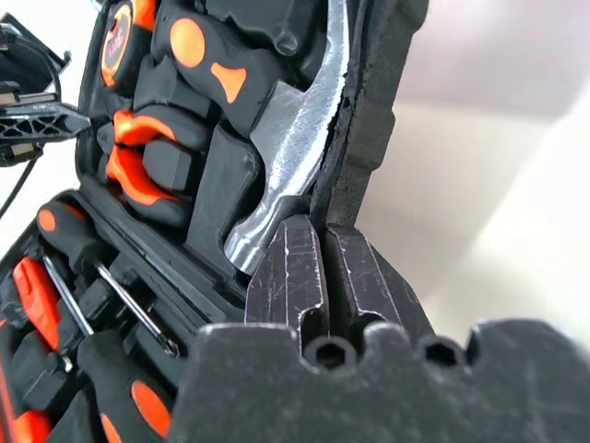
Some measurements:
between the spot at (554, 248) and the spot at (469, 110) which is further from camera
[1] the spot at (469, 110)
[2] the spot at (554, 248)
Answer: 1
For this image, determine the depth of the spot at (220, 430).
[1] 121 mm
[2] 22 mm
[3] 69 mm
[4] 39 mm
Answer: 4
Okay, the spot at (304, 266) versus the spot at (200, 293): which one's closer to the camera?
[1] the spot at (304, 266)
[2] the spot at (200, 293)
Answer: 1
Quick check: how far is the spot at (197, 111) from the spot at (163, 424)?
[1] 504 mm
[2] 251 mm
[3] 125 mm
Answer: 3
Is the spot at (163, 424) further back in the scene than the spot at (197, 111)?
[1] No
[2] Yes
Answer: 1
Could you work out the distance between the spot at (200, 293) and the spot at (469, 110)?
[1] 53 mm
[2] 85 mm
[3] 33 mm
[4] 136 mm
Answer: 4
